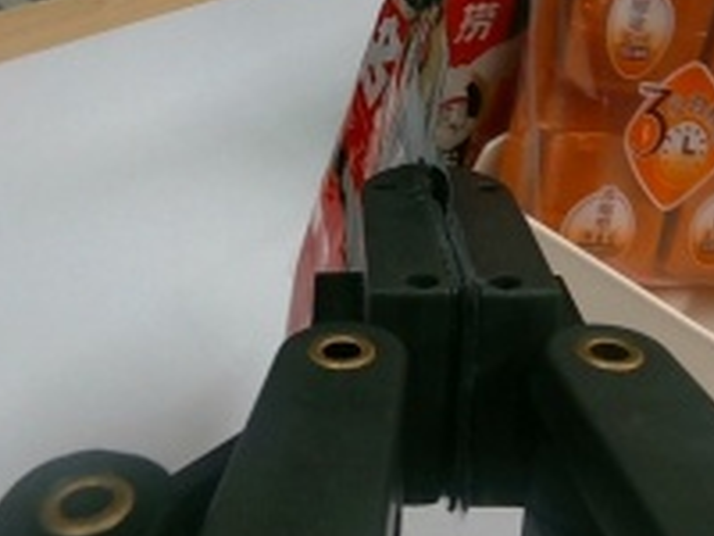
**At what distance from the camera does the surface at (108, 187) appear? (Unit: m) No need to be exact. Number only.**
0.35

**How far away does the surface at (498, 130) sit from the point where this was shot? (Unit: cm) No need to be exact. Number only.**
36

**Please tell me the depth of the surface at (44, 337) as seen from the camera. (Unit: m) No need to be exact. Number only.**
0.28

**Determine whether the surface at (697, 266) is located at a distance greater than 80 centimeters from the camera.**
no

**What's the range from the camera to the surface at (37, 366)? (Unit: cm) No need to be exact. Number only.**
27

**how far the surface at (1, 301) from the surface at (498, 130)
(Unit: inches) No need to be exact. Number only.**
9

